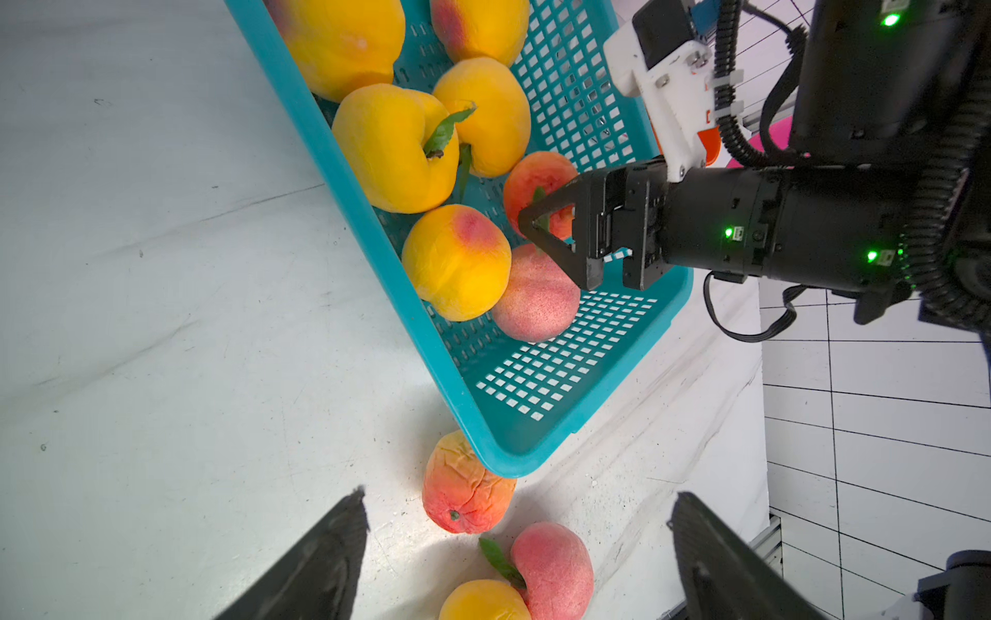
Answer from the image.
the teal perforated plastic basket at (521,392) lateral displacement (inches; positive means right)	+0.4
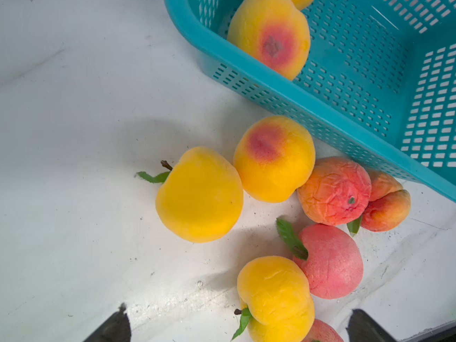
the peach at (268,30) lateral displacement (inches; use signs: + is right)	+1.2
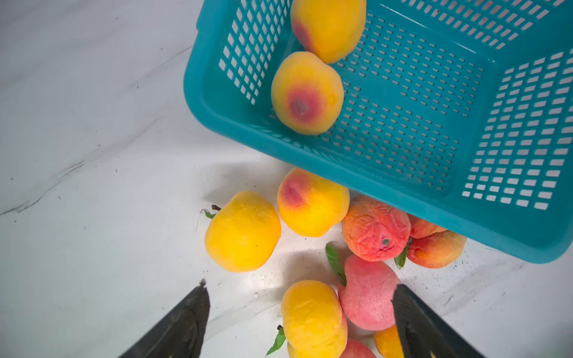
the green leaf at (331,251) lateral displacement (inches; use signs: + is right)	+1.9
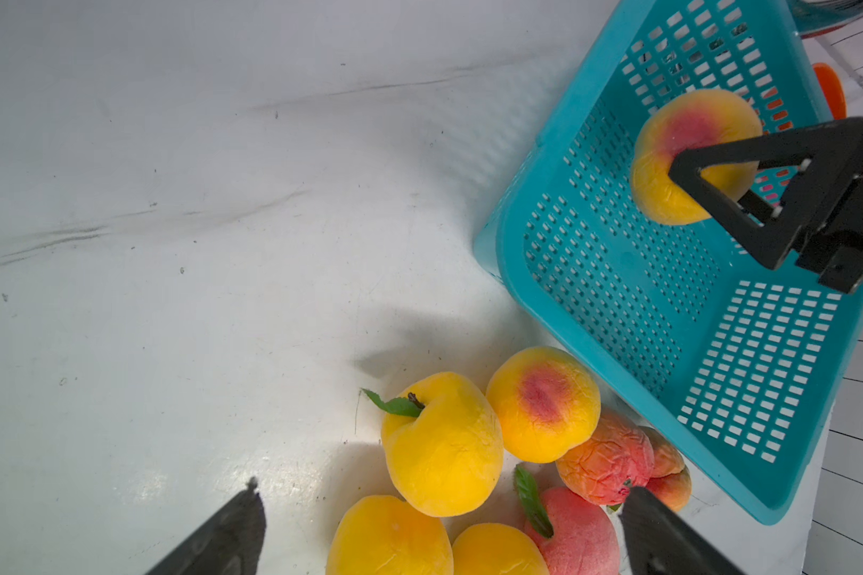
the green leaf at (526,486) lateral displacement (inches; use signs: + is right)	+3.1
